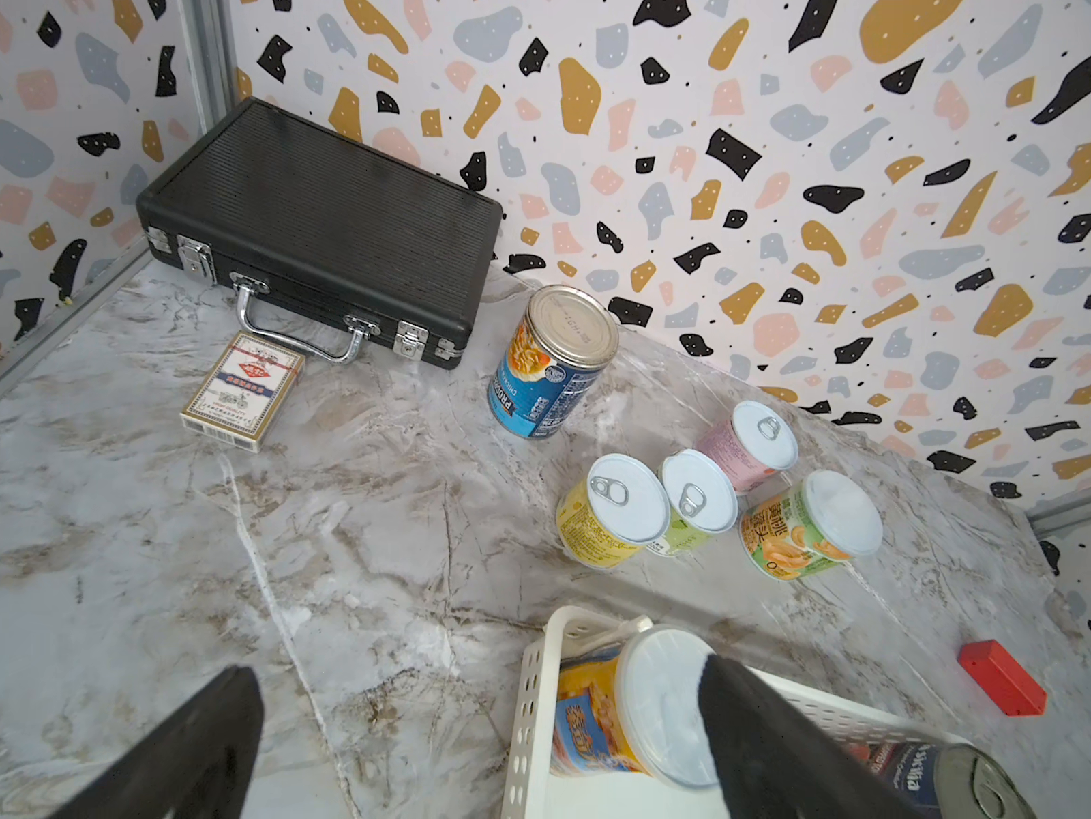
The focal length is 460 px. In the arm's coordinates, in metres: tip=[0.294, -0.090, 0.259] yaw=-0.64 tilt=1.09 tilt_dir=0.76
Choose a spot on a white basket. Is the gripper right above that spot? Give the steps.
White basket: pixel (541, 794)
Where the gripper would land: (359, 734)
Error right in the image ~ 0.087 m
Error up in the image ~ -0.026 m
Image right, in the arm's axes = (cos(yaw), sin(yaw)) = (cos(-0.64), sin(-0.64)) = (0.802, -0.597)
Image up, in the arm's axes = (-sin(yaw), cos(yaw)) = (0.597, 0.802)
Move = error right * image right + error up * image up = 0.087 * (0.802, -0.597) + (-0.026) * (0.597, 0.802) = (0.054, -0.073) m
Target = tip + move = (0.294, -0.090) + (0.054, -0.073) = (0.348, -0.163) m
Distance to move = sqrt(0.054**2 + (-0.073)**2) = 0.091 m
Lined up (within 0.02 m)? 0.091 >= 0.02, so no
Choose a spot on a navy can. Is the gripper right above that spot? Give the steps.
Navy can: pixel (568, 336)
Where the gripper would land: (359, 734)
Error right in the image ~ 0.121 m
Error up in the image ~ 0.256 m
Image right, in the arm's axes = (cos(yaw), sin(yaw)) = (cos(-0.64), sin(-0.64)) = (0.802, -0.597)
Image up, in the arm's axes = (-sin(yaw), cos(yaw)) = (0.597, 0.802)
Move = error right * image right + error up * image up = 0.121 * (0.802, -0.597) + 0.256 * (0.597, 0.802) = (0.250, 0.133) m
Target = tip + move = (0.294, -0.090) + (0.250, 0.133) = (0.544, 0.043) m
Distance to move = sqrt(0.250**2 + 0.133**2) = 0.283 m
Lined up (within 0.02 m)? 0.283 >= 0.02, so no
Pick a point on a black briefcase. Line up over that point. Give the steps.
Black briefcase: pixel (295, 217)
Where the gripper would land: (359, 734)
Error right in the image ~ -0.117 m
Error up in the image ~ 0.371 m
Image right, in the arm's axes = (cos(yaw), sin(yaw)) = (cos(-0.64), sin(-0.64)) = (0.802, -0.597)
Image up, in the arm's axes = (-sin(yaw), cos(yaw)) = (0.597, 0.802)
Move = error right * image right + error up * image up = -0.117 * (0.802, -0.597) + 0.371 * (0.597, 0.802) = (0.128, 0.367) m
Target = tip + move = (0.294, -0.090) + (0.128, 0.367) = (0.422, 0.277) m
Distance to move = sqrt(0.128**2 + 0.367**2) = 0.389 m
Lined up already (within 0.02 m)? 0.389 >= 0.02, so no
